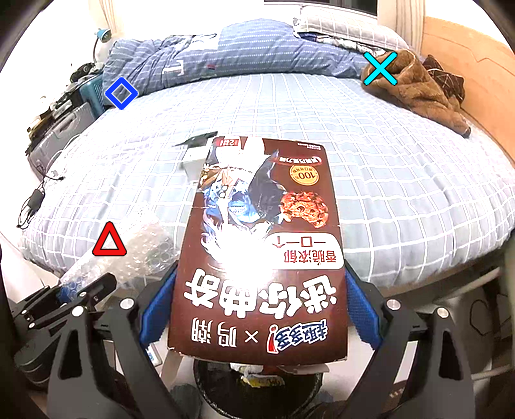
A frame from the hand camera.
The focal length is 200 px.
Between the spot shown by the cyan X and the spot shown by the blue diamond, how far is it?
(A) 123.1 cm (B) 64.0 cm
(A) 123.1 cm

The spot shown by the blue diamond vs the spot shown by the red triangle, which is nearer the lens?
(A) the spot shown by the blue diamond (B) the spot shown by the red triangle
(B) the spot shown by the red triangle

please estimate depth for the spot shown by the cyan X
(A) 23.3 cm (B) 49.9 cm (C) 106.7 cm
(B) 49.9 cm

